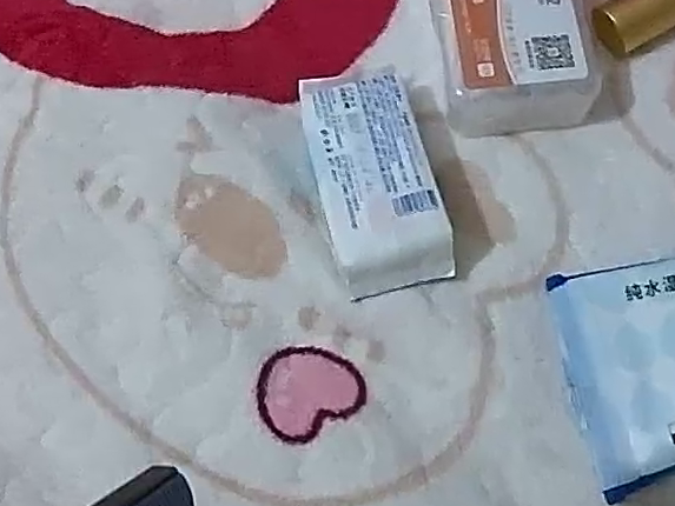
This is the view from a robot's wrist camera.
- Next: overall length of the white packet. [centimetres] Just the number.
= 6.9
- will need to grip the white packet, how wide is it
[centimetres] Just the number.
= 3.6
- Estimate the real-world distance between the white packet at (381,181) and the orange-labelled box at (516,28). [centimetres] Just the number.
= 6.5
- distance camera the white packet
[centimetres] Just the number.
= 26.9
